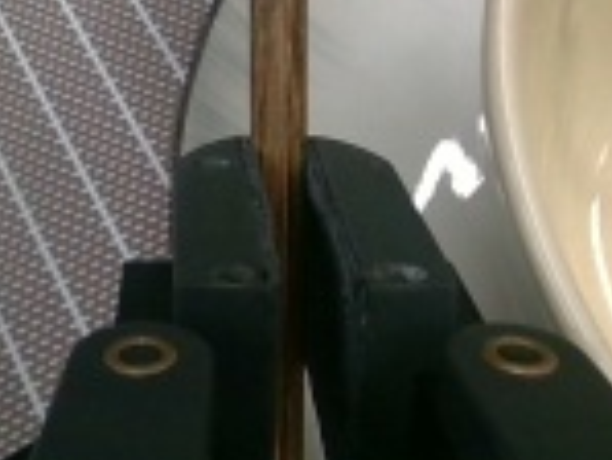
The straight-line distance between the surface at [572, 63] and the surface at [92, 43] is 9 centimeters.
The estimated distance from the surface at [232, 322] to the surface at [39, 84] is 12 centimeters.
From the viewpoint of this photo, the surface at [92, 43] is 17 centimeters away.
